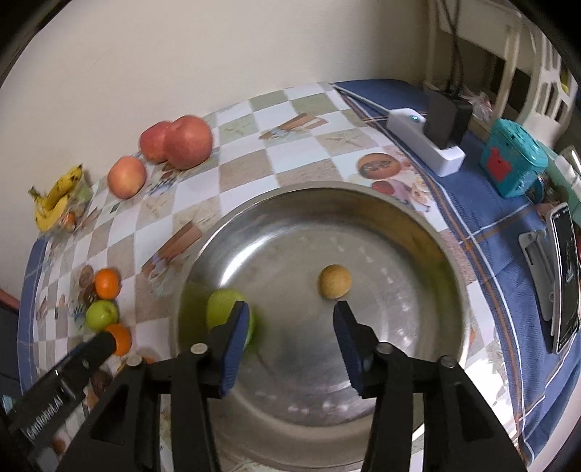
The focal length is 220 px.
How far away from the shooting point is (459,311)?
124mm

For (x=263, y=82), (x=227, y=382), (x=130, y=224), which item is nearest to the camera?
(x=227, y=382)

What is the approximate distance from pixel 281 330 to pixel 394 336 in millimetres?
91

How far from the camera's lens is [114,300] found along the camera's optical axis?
0.213 m

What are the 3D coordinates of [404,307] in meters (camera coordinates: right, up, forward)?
(0.094, -0.048, 0.161)

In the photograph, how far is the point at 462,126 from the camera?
0.163 meters

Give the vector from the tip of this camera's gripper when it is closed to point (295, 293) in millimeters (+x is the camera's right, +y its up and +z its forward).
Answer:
(4, -1, 56)

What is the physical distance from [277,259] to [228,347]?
12.6 cm

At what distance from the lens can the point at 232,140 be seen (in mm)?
305

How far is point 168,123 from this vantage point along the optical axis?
28.7cm

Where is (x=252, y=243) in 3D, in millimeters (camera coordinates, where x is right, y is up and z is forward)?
(-34, 6, 203)

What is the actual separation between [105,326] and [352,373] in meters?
0.254

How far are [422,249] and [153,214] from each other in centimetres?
30.6

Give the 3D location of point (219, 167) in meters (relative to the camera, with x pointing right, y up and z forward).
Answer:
(-0.092, 0.107, 0.269)

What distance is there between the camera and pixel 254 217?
0.196 m

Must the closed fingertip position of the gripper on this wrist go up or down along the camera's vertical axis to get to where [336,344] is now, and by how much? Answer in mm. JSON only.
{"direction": "down", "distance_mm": 38}

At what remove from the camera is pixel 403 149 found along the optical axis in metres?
0.240

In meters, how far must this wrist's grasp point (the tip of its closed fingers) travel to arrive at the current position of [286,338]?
0.053

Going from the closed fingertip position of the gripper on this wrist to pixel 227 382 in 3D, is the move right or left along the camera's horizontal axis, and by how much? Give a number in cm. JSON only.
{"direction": "left", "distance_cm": 2.3}

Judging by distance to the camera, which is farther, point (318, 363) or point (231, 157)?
point (231, 157)

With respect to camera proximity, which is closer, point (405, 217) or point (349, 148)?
point (405, 217)

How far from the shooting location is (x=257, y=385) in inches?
6.03

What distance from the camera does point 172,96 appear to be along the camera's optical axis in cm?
30.4

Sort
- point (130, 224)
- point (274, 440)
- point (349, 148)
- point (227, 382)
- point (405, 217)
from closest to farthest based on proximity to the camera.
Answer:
point (227, 382)
point (274, 440)
point (405, 217)
point (349, 148)
point (130, 224)

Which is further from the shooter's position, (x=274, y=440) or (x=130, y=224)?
(x=130, y=224)

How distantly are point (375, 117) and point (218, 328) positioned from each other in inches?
13.51

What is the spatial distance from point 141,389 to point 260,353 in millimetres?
125
